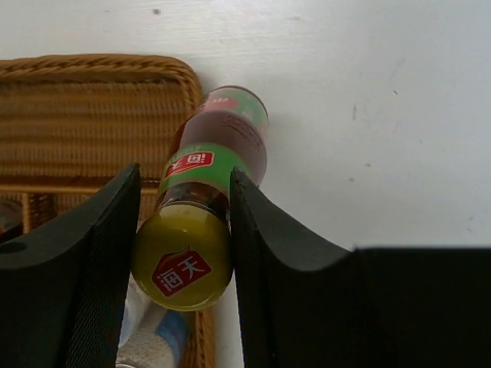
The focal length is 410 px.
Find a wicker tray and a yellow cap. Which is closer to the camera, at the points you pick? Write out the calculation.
Wicker tray: at (35, 132), depth ~ 45.8 cm
Yellow cap: at (179, 260), depth ~ 12.0 cm
Compare the depths: 12.0 < 45.8
Answer: yellow cap
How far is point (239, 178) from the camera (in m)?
0.128
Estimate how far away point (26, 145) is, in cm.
46.2
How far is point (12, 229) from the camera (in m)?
0.424
